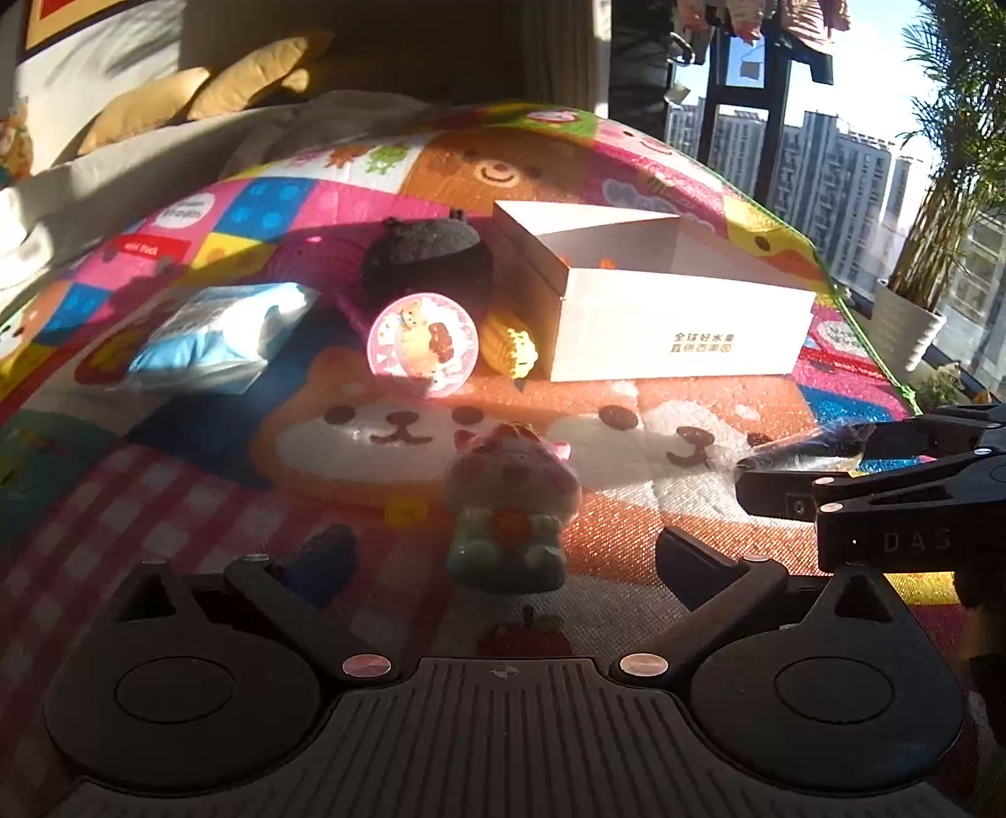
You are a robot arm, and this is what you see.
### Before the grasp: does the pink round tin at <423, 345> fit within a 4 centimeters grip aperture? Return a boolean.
False

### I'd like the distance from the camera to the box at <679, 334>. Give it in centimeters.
Roughly 26.5 centimeters from the viewpoint.

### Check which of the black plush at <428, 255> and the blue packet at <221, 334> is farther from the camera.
The black plush is deeper.

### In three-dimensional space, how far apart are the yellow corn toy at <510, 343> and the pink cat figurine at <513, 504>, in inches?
Around 4.8 inches, point to point.

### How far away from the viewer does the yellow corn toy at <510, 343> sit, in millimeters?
Estimated at 251 millimeters.

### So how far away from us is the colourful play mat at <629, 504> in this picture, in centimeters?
Maybe 19.4 centimeters.

